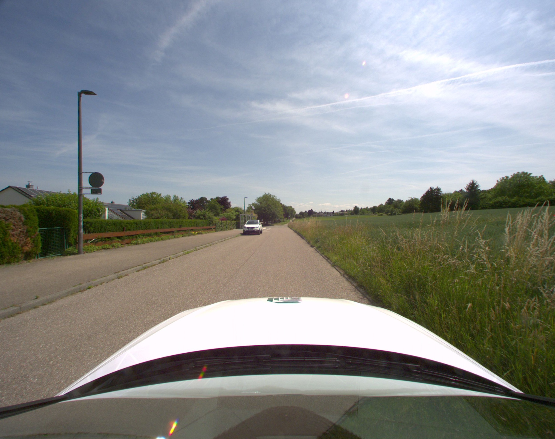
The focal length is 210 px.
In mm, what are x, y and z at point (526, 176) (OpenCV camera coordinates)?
(81745, -13613, 69369)

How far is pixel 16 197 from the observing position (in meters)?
23.7

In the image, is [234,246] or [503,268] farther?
[234,246]

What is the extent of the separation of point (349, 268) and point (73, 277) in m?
6.89

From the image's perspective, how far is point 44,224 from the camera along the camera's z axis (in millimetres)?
7562

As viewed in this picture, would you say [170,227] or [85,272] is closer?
[85,272]

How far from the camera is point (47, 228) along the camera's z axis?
7.20 metres

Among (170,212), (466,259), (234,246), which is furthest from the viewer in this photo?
(170,212)

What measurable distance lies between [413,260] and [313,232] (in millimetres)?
11382

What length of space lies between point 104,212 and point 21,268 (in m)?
6.10

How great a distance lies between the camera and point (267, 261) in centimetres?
749

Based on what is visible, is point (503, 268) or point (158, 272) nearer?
point (503, 268)

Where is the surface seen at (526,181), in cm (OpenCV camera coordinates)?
(8471, -1240, 7184)

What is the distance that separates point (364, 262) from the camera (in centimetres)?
514

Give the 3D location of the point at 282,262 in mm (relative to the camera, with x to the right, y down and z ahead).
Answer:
(31, 1542, 7363)

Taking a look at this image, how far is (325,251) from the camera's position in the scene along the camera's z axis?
27.4ft

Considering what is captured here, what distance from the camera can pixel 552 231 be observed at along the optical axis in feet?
15.8

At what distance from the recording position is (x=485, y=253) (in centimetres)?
250

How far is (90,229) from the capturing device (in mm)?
8849

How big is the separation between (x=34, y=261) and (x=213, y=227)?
18.1 m

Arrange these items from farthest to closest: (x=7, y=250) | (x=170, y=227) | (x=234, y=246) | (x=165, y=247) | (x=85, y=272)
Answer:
1. (x=170, y=227)
2. (x=234, y=246)
3. (x=165, y=247)
4. (x=7, y=250)
5. (x=85, y=272)

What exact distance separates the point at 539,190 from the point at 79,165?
106873 mm

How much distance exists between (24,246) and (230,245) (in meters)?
7.79
